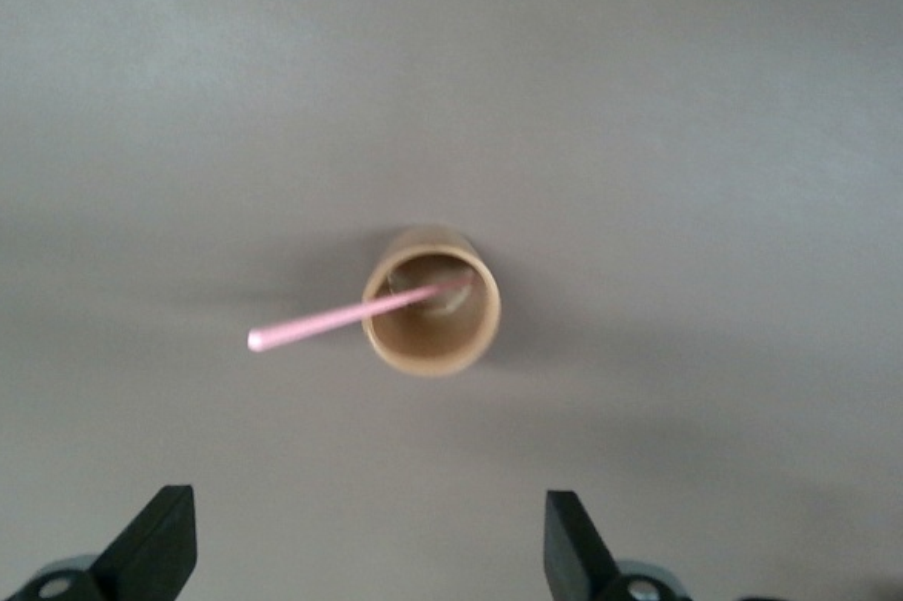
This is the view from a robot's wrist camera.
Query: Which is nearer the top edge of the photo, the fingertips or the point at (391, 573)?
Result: the fingertips
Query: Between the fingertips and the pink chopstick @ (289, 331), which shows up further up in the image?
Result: the pink chopstick @ (289, 331)
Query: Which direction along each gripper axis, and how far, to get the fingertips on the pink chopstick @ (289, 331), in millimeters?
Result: left: 48 mm, up: 24 mm, forward: 127 mm
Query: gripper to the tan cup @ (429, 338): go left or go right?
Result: right
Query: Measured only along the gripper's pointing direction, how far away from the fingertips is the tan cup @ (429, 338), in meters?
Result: 0.251 m
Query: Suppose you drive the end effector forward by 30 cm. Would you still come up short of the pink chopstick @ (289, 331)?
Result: no
